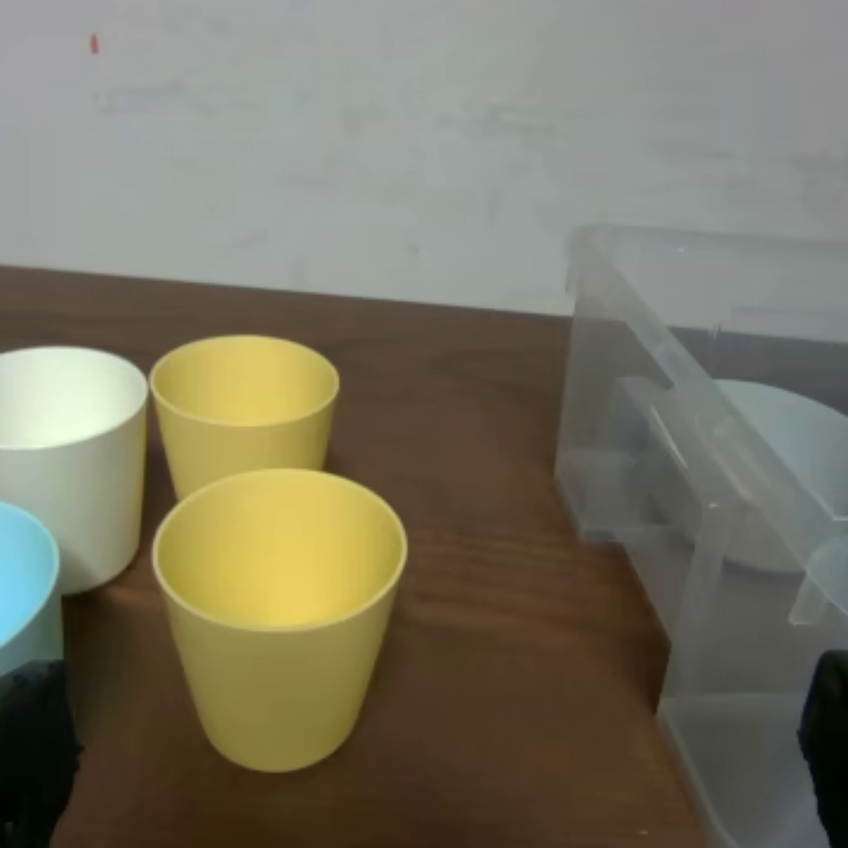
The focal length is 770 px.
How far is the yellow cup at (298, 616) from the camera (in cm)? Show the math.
Physical size ≈ 9.9 cm
Opposite edges: (256, 472), (336, 748)
Size in the image = √((336 − 256)² + (748 − 472)²) = 287 px
Distance from the camera = focal length × physical size / size in the image = 770 × 9.9 / 287 = 26.6 cm
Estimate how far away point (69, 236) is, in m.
0.576
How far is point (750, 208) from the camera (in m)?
0.570
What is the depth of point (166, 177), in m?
0.553
